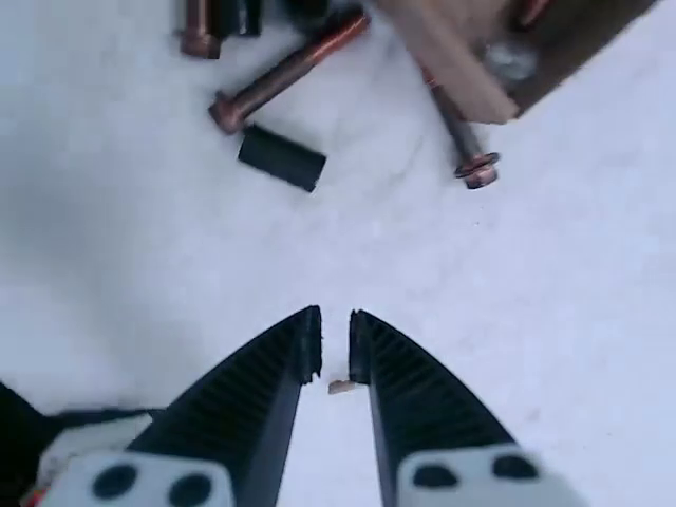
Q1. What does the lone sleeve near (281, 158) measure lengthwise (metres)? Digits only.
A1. 0.034

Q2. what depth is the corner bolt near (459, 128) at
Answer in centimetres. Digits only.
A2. 20.2

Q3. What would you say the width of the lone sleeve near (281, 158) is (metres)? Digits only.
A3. 0.017

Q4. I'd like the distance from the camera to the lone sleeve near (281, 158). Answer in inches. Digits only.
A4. 7.8

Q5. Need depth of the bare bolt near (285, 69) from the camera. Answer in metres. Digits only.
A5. 0.185

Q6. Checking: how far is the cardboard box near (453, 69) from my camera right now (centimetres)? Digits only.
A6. 16.3

